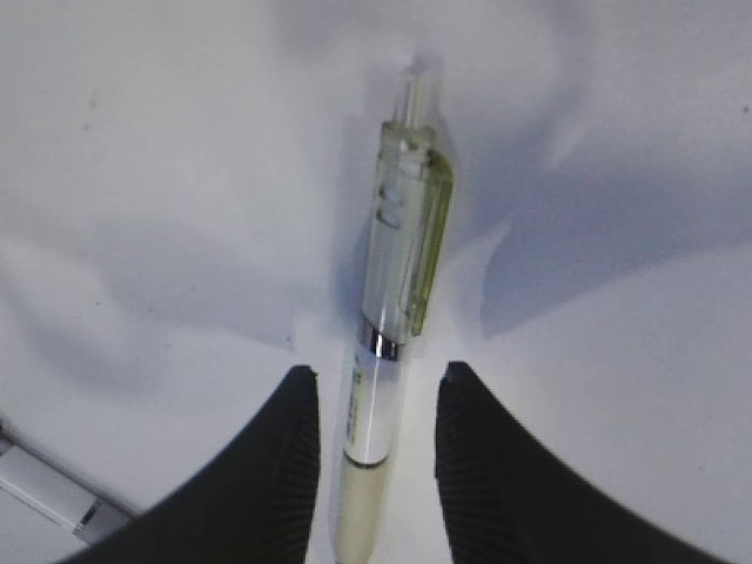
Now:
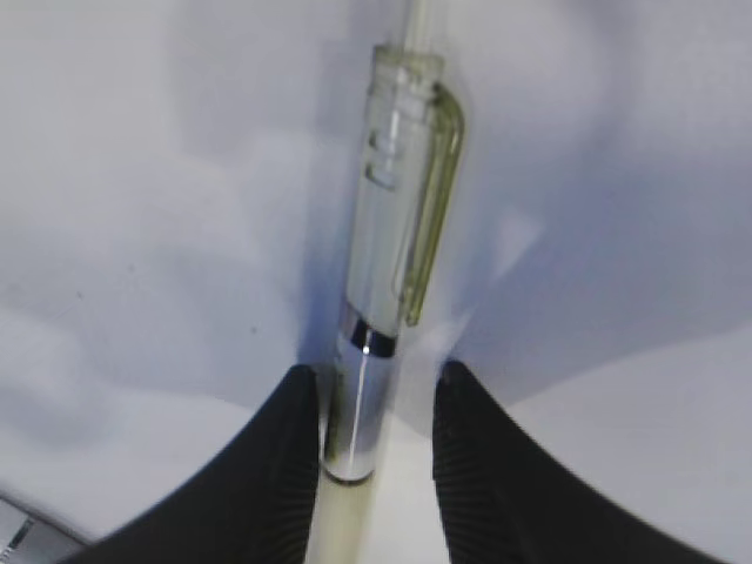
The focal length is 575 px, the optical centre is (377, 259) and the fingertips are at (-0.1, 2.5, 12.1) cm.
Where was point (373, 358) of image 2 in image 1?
[384, 361]
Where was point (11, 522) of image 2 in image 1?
[82, 503]
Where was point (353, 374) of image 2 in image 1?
[368, 373]
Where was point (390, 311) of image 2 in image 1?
[398, 323]
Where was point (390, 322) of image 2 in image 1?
[398, 332]
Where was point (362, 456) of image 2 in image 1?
[378, 439]
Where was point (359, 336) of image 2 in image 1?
[373, 343]
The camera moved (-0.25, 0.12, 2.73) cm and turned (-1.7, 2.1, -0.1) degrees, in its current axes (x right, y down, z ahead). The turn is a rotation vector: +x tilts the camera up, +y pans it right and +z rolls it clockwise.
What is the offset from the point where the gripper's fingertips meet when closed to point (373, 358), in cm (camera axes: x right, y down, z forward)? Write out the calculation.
Same point in image 1: (384, 361)
Lens distortion: small, but the parallax is too slight for a reliable depth
Depth ≈ 10.6 cm
Right of the camera = (x - centre x) * depth / focal length = (373 - 377) * 10.6 / 575 = -0.1 cm
Down from the camera = (y - centre y) * depth / focal length = (358 - 259) * 10.6 / 575 = 1.8 cm
From the fingertips = (right, down, depth) - fingertips = (-0.1, 1.8, 10.6) - (-0.1, 2.5, 12.1) = (0.0, -0.7, -1.5) cm
Would the fingertips close on that exact spot? maybe
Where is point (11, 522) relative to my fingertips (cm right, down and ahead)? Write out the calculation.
Same point in image 1: (82, 503)
Lens distortion: small
Without the rotation = (82, 503) rotated by (1.7, -2.1, 0.1) degrees = (58, 487)
Disparity in x = 58 - 11 = 47 px
Pixels from centre = 58 - 377 = -319 px
Depth = (focal length * move right - pixels from centre * move ahead) / disparity = (575 * (-0.25) - (-319) * 2.73) / 47 = (-143.75 - (-870.87)) / 47 = 727.12 / 47 = 15.5 cm
Right of the camera = (x - centre x) * depth / focal length = (11 - 377) * 15.5 / 575 = -9.9 cm
Down from the camera = (y - centre y) * depth / focal length = (522 - 259) * 15.5 / 575 = 7.1 cm
From the fingertips = (right, down, depth) - fingertips = (-9.9, 7.1, 15.5) - (-0.1, 2.5, 12.1) = (-9.8, 4.6, 3.4) cm
Would the fingertips close on that exact spot? no
